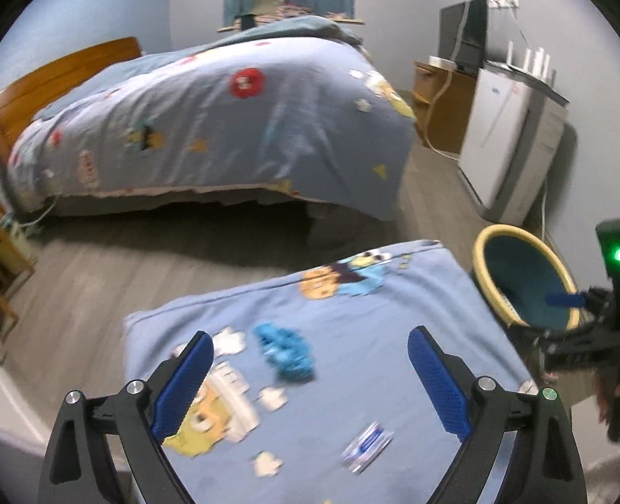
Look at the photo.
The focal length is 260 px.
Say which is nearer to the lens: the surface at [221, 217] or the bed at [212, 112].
The bed at [212, 112]

